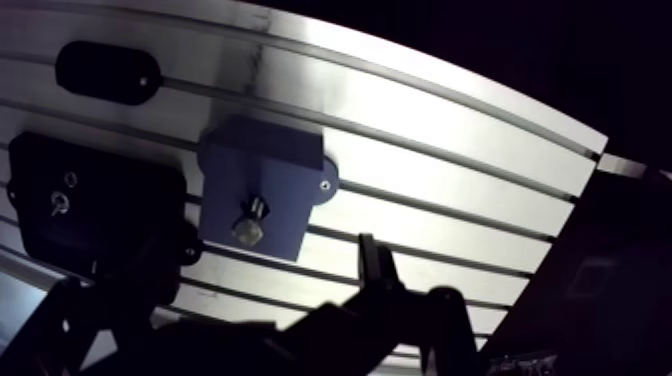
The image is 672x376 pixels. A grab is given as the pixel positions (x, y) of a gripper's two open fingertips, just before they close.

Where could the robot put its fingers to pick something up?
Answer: [[198, 179], [321, 208]]

